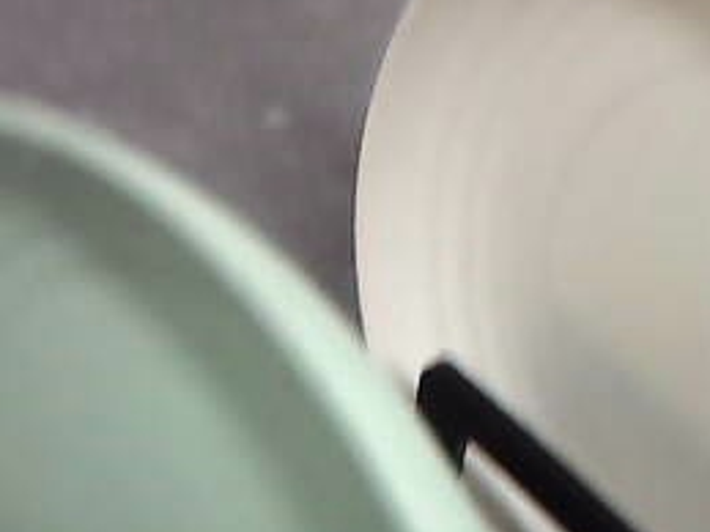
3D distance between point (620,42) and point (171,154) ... 0.228 m
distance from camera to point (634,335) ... 0.300 m
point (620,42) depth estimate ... 0.285 m
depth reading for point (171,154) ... 0.475 m
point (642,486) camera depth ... 0.300 m
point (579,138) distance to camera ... 0.299 m
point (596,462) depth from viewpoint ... 0.308 m
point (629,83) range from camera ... 0.287 m
